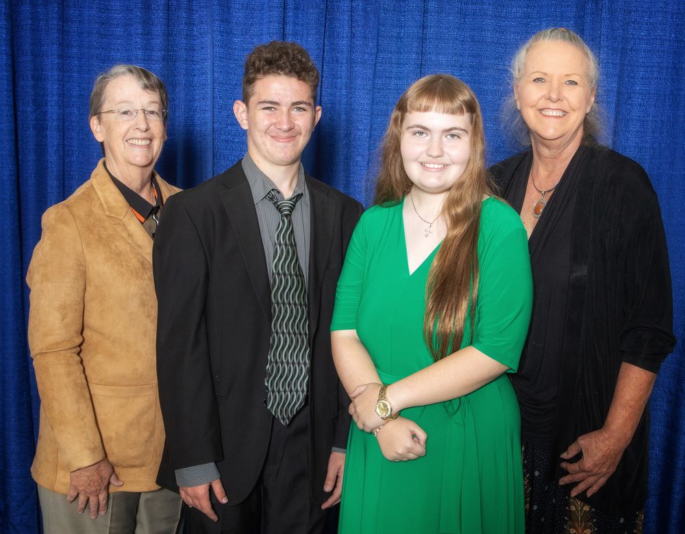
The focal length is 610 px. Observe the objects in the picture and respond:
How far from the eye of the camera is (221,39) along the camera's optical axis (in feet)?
8.14

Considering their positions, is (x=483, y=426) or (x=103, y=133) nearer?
(x=483, y=426)

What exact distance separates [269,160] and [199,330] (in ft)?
1.67

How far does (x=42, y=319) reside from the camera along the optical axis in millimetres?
1672

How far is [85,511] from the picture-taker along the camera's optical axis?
177 centimetres

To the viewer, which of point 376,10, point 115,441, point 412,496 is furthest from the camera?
point 376,10

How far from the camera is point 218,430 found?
162 centimetres

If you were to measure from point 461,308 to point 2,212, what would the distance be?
6.65ft

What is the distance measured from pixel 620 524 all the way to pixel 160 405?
135 cm

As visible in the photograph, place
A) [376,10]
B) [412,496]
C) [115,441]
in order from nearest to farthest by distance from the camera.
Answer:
[412,496], [115,441], [376,10]

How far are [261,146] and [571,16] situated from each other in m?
1.55

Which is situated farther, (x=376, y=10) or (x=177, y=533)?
(x=376, y=10)

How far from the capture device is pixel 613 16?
2430 millimetres

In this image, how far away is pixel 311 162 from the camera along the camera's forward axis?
2535 millimetres

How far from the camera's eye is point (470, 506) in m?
1.43

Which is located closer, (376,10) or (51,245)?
(51,245)

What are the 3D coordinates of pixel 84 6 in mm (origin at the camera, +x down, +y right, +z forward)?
(-1062, -1052, 2471)

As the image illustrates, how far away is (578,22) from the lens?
247 cm

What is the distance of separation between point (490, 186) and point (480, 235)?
1.14ft

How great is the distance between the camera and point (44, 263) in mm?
1679

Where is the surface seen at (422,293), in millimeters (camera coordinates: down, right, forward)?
(62, 193, 1451)

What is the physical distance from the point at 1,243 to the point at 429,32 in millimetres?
1985

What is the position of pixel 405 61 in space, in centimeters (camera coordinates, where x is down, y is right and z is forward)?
(-85, 26, 251)
